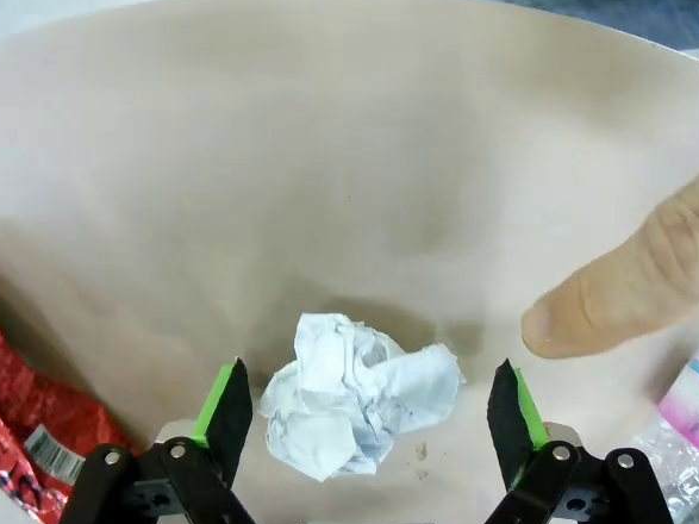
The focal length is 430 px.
| camera depth of point column 380, row 198 | 13 centimetres |
| measured depth of point column 423, row 374 | 13 centimetres |
| Euclidean distance point column 164, row 69 to point column 32, row 161 | 6 centimetres |
| 3D distance between point column 478, row 92 and point column 407, row 203 | 4 centimetres |
